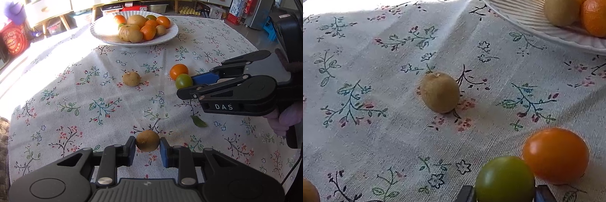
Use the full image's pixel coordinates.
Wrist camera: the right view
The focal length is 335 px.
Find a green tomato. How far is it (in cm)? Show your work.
Location: (504, 185)
Edges: (474, 186), (535, 186)
Size in the image = 535 - 474 = 61 px
Physical size ≈ 2.6 cm
Distance from the camera = focal length * physical size / size in the image = 335 * 2.6 / 61 = 14.3 cm
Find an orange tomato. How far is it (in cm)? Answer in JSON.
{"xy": [555, 155], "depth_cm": 16.7}
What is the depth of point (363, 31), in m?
0.27
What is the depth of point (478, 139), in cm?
20.0
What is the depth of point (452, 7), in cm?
29.1
